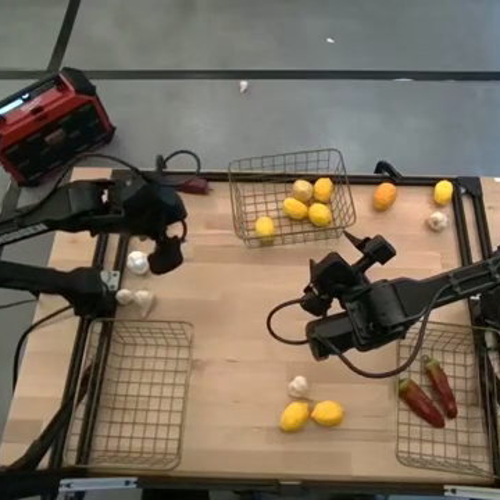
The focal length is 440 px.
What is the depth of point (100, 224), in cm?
69.4
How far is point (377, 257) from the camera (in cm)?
72.2
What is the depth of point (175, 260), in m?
0.815
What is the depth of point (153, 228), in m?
0.799
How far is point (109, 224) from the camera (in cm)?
70.1
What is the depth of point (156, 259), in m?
0.826
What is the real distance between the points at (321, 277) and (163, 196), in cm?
28.6
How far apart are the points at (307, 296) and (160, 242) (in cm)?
29.9
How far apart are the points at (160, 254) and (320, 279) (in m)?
0.318
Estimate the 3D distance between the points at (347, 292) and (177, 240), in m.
0.349
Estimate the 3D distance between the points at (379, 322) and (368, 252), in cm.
15.0
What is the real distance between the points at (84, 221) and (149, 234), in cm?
15.0
